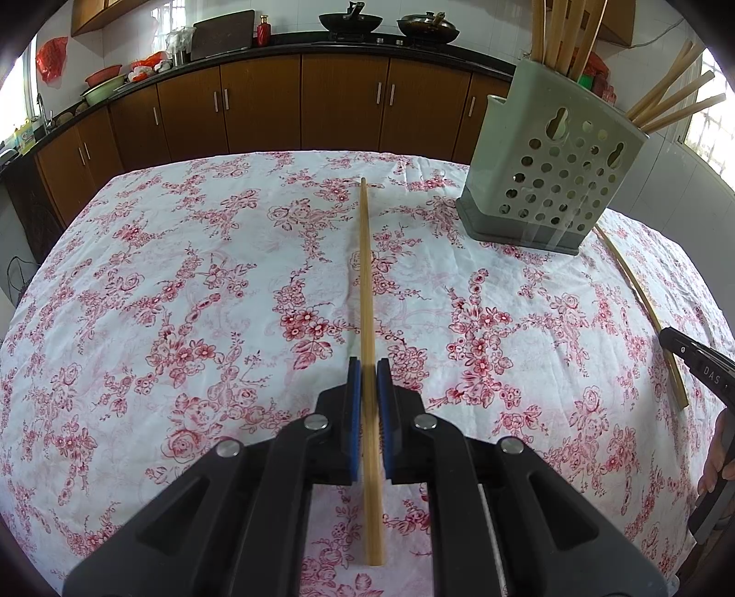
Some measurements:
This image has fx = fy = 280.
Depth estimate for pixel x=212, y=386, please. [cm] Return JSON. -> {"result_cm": 11.4}
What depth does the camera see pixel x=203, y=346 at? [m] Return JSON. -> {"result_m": 0.126}
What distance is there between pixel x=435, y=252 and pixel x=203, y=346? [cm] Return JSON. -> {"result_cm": 15.3}
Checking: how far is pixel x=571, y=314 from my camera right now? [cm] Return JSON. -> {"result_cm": 16.2}
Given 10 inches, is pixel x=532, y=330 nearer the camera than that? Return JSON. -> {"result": true}
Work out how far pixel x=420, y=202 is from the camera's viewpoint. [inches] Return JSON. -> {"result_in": 8.8}
